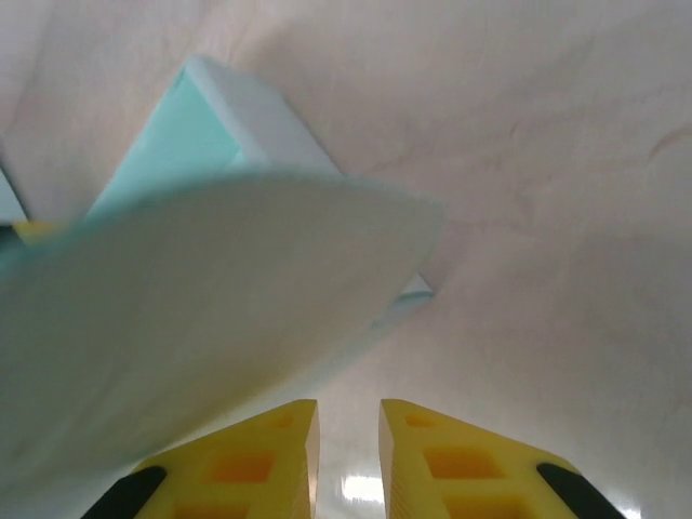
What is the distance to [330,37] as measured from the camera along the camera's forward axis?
157 millimetres

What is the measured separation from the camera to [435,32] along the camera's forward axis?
13.5 centimetres

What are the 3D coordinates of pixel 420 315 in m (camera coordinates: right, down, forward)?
(0.025, 0.017, 0.137)

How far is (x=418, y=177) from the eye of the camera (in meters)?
0.138

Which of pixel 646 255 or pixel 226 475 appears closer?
pixel 226 475

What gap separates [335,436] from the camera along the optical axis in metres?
0.154

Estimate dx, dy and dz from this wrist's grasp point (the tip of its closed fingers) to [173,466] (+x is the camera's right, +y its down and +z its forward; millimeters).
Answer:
(-27, -4, -29)

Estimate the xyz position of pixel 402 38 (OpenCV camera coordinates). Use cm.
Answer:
(2.1, -7.5, 14.1)

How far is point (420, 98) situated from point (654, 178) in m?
0.070

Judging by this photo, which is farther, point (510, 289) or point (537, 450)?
point (510, 289)

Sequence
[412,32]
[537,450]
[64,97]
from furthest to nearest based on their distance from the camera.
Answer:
1. [64,97]
2. [412,32]
3. [537,450]

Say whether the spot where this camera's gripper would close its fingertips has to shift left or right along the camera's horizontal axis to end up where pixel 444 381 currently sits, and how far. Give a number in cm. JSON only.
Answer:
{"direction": "right", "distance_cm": 3.1}

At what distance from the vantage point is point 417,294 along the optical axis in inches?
5.31

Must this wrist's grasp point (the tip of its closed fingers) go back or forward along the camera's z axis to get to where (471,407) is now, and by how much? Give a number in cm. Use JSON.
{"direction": "forward", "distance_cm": 3.5}

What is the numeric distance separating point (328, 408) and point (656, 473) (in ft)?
0.319

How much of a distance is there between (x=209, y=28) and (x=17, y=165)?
20.3 cm

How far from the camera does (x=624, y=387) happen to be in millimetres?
107

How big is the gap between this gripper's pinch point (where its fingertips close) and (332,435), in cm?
6.8

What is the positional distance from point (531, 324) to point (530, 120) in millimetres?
58

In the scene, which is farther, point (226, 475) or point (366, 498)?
point (366, 498)

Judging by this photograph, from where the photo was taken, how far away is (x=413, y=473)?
0.061 meters

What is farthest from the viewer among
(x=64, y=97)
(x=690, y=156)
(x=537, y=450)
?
(x=64, y=97)

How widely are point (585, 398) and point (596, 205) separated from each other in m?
0.051

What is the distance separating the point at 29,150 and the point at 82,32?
0.092 metres

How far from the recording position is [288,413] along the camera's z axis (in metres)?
0.082

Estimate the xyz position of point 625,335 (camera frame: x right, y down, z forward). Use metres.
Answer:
(0.073, 0.019, 0.107)

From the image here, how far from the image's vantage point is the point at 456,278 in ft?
0.429
